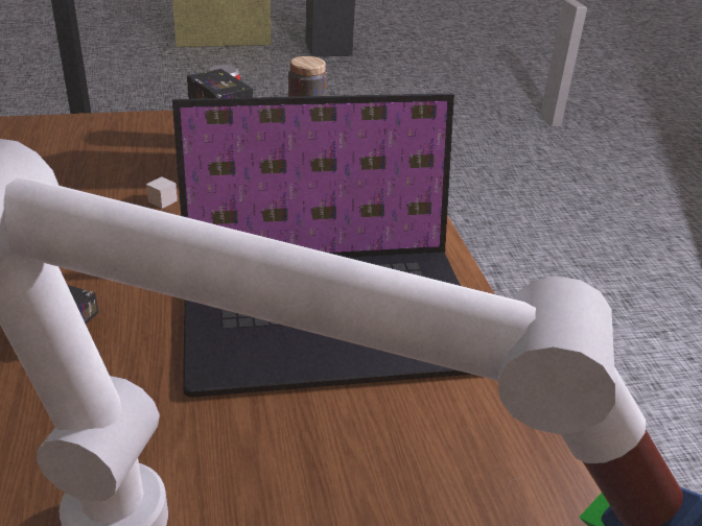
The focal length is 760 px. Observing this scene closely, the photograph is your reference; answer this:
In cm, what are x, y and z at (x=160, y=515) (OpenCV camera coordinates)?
(-16.5, 21.8, 65.6)

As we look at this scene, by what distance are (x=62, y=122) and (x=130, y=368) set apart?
697 millimetres

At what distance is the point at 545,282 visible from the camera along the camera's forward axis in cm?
49.5

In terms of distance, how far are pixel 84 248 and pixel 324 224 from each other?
0.544m

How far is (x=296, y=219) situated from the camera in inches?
39.28

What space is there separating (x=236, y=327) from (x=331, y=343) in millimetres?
115

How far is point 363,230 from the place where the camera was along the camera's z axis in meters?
1.020

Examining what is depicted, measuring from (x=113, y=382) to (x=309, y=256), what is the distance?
0.802 ft

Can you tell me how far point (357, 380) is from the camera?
84.0 centimetres

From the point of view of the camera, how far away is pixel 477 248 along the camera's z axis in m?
2.531

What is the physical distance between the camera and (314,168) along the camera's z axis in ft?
3.206

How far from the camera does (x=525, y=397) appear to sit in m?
0.462

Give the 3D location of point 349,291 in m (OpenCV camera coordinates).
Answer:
(-0.001, 0.018, 0.468)

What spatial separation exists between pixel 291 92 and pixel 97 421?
0.837 m

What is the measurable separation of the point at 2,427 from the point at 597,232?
7.417 feet

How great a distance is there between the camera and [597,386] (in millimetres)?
444

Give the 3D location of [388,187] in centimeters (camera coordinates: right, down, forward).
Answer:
(4.9, -10.0, 100.4)

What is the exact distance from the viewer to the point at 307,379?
83.0 centimetres
